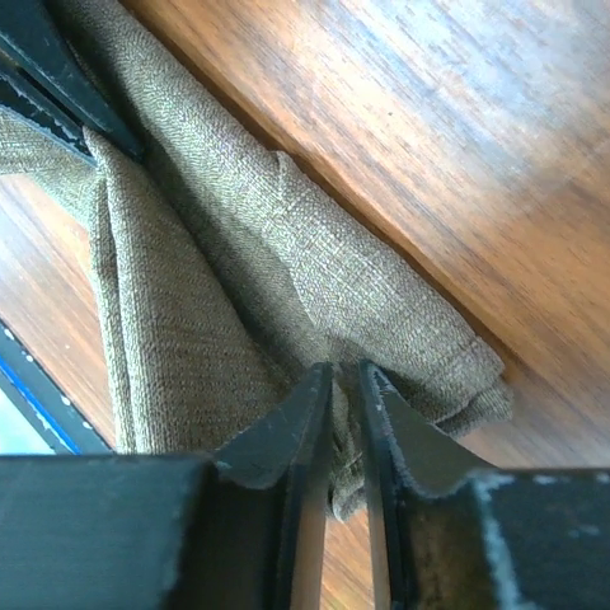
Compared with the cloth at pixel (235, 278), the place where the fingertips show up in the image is lower.
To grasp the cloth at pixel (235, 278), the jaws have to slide left.
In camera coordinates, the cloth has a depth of 15.7 cm.
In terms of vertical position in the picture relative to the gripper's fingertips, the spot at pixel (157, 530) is further down.
